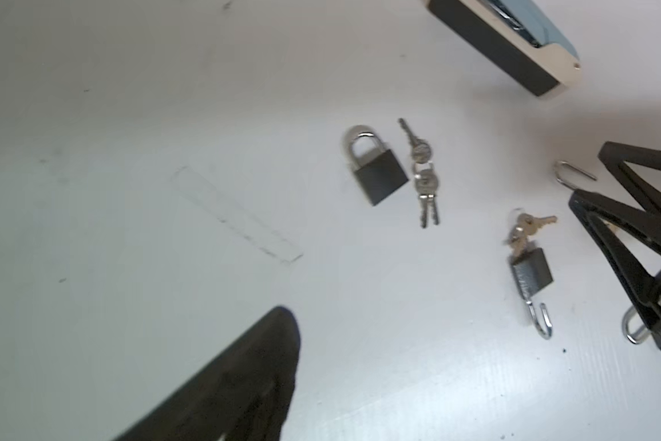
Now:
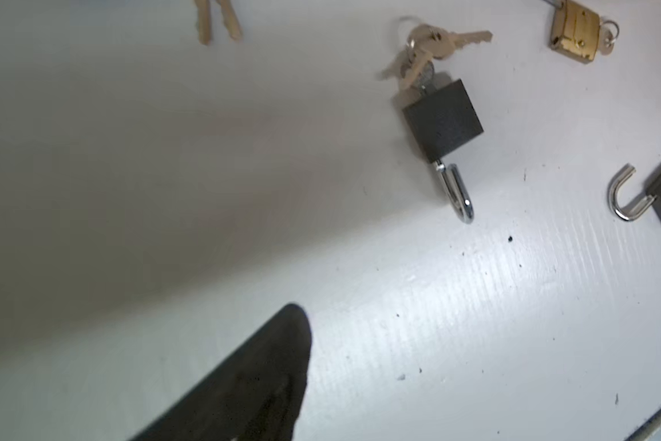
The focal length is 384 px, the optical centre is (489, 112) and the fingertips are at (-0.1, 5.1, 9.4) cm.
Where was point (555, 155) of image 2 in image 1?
[591, 296]
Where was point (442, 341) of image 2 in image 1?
[525, 416]
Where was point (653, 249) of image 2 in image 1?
[651, 365]
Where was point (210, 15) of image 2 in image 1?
[427, 212]
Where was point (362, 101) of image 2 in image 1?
[492, 259]
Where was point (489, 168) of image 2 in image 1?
[554, 303]
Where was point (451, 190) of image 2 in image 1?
[535, 316]
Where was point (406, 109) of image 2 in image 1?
[513, 264]
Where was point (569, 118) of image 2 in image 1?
[600, 271]
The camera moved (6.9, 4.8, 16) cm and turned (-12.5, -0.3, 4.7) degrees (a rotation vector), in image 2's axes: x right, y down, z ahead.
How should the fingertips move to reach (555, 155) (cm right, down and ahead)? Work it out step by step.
In image 1: (591, 296)
Lens distortion: small
Corrected for the turn = (591, 296) rotated by (12.5, 0.3, -4.7) degrees = (596, 193)
Shift in x = 596 − 555 = 41 px
Pixels from centre = 596 − 489 = 107 px
Depth = (focal length × move right − pixels from centre × move ahead) ÷ shift = (384 × 6.9 − 107 × 16) ÷ 41 = (2649.6 − 1712) ÷ 41 = 937.6 ÷ 41 = 22.9 cm
Right of the camera ≈ 3.9 cm
Down from the camera ≈ 2.4 cm
Offset = (right, down, depth) − fingertips = (3.9, 2.4, 22.9) − (-0.1, 5.1, 9.4) = (4.0, -2.7, 13.5) cm
Would the fingertips close on that exact spot? no
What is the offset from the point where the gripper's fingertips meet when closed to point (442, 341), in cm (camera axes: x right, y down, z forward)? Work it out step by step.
In image 1: (525, 416)
Lens distortion: small
Corrected for the turn = (525, 416) rotated by (12.5, 0.3, -4.7) degrees = (541, 295)
Shift in x = 541 − 442 = 99 px
Pixels from centre = 541 − 489 = 52 px
Depth = (focal length × move right − pixels from centre × move ahead) ÷ shift = (384 × 6.9 − 52 × 16) ÷ 99 = (2649.6 − 832) ÷ 99 = 1817.6 ÷ 99 = 18.4 cm
Right of the camera ≈ -2.3 cm
Down from the camera ≈ 10.3 cm
Offset = (right, down, depth) − fingertips = (-2.3, 10.3, 18.4) − (-0.1, 5.1, 9.4) = (-2.2, 5.2, 9.0) cm
Would the fingertips close on that exact spot? no
